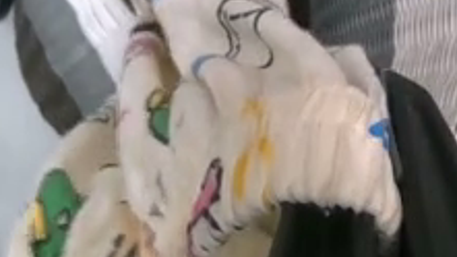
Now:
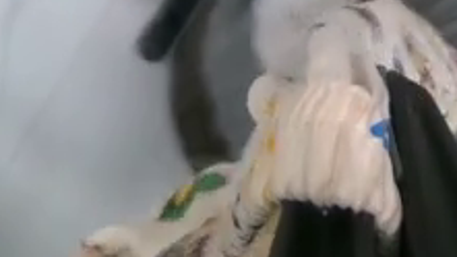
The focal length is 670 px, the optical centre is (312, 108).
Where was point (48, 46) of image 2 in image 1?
out of view
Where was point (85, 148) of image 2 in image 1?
out of view
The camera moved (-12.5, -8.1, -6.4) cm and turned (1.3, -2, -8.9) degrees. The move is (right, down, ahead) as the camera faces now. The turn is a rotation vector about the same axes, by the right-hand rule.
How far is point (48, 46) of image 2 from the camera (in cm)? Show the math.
Match in image 1: out of view, so can't triangulate
Depth by eye ≈ 81.5 cm
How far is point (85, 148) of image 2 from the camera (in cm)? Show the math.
Match in image 1: out of view, so can't triangulate
Depth by eye ≈ 82.8 cm
